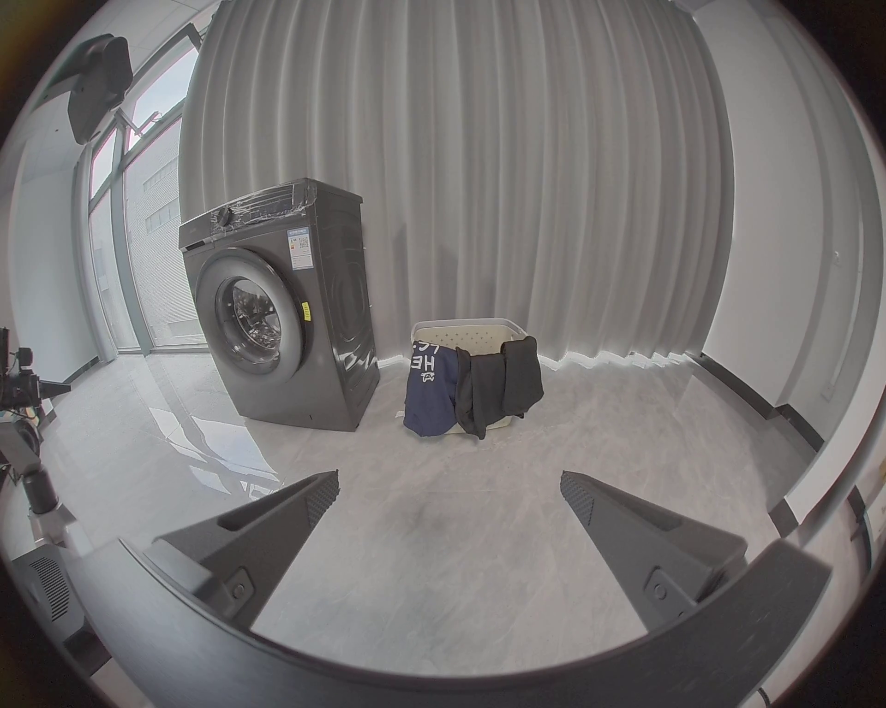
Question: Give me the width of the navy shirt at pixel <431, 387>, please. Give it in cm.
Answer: 14.1 cm

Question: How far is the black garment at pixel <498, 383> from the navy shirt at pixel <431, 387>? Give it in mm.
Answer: 207 mm

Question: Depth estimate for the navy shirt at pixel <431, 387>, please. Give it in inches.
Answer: 26.4 in

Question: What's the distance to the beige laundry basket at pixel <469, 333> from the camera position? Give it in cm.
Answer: 93.8 cm

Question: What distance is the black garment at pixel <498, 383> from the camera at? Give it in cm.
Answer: 71.8 cm

